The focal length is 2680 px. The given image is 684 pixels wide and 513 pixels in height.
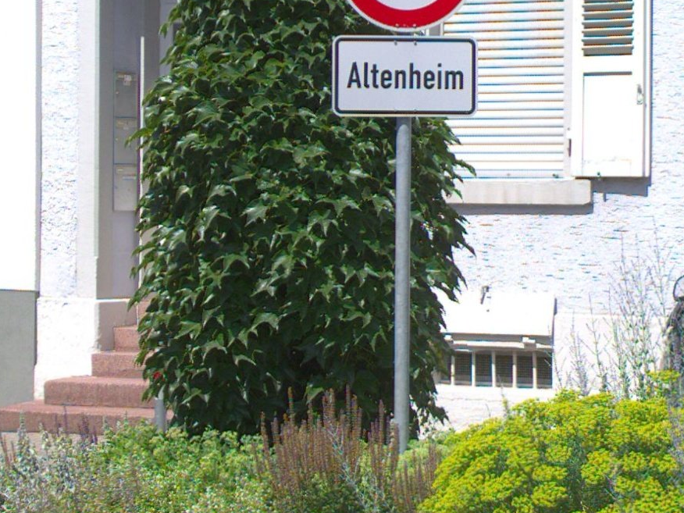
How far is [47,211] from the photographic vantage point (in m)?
19.1

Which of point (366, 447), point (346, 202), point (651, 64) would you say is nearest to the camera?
point (366, 447)

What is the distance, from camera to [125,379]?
18643 mm

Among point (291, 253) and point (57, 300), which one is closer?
point (291, 253)

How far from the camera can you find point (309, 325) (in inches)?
465

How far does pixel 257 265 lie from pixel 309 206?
0.35m

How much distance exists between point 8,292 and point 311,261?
8122 millimetres

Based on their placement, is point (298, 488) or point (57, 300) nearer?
point (298, 488)

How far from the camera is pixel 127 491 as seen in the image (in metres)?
11.6

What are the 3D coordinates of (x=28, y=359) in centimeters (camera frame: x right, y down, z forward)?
(-226, 74, 1926)

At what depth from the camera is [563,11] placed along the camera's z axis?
55.9 ft

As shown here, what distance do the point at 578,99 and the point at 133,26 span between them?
360cm

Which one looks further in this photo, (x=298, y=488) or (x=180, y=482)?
(x=180, y=482)

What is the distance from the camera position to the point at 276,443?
11.4m

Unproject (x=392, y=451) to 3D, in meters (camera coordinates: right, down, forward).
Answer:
(0.19, 0.74, 10.31)

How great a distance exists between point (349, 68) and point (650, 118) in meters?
5.87

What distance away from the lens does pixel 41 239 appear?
19.2 meters

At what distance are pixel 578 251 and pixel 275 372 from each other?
5275mm

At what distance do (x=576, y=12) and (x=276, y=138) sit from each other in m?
5.78

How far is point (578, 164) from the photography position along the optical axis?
55.9ft

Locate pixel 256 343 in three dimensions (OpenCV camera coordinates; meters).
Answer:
(-0.38, 0.38, 11.85)

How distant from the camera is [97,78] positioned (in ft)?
62.1

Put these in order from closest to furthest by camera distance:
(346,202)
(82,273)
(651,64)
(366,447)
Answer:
(366,447)
(346,202)
(651,64)
(82,273)
